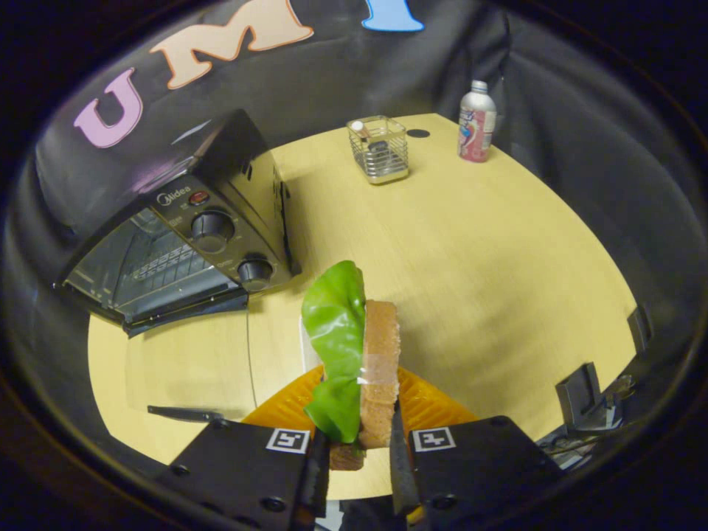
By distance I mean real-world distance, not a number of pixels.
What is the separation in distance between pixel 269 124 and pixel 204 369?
2.055 ft

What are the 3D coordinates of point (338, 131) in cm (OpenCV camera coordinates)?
(-4.2, -40.5, 54.4)

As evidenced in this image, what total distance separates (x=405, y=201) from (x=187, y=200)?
291mm

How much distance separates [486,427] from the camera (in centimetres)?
5.7

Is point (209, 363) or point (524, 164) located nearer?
point (209, 363)

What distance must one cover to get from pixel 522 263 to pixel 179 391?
49.5 centimetres

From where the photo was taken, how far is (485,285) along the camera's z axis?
9.42 inches

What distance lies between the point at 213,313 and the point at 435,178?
425mm

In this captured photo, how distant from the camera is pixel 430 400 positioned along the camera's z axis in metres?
0.090

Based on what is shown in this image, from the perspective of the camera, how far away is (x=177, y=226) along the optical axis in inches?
6.16

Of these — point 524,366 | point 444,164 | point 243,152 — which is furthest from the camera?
point 444,164

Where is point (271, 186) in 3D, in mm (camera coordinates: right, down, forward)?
(-111, -124, 298)

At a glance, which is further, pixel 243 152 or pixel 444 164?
pixel 444 164

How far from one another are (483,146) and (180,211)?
0.473m

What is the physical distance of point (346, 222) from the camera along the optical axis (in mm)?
343

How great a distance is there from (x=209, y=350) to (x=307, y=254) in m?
0.201

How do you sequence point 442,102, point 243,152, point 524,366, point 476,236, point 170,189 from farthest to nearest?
1. point 442,102
2. point 476,236
3. point 243,152
4. point 524,366
5. point 170,189

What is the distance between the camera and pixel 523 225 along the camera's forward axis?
0.911ft

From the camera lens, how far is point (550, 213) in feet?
0.919

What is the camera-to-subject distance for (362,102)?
499mm

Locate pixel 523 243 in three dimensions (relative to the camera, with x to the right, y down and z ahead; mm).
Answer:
(222, -36, 260)

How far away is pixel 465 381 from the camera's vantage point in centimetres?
18.5

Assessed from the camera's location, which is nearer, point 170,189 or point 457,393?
point 170,189
